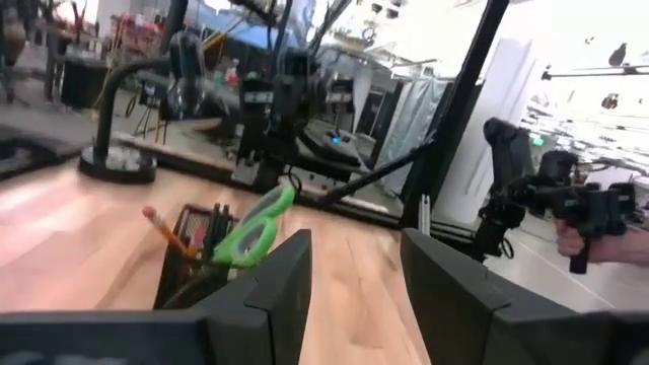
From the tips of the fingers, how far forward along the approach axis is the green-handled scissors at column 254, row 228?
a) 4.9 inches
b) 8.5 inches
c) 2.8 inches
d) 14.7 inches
a
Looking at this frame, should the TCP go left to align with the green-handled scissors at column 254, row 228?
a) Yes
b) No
a
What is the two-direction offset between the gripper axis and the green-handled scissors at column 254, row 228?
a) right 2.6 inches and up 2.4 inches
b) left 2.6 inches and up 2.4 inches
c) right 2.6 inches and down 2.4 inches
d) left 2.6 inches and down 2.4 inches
d
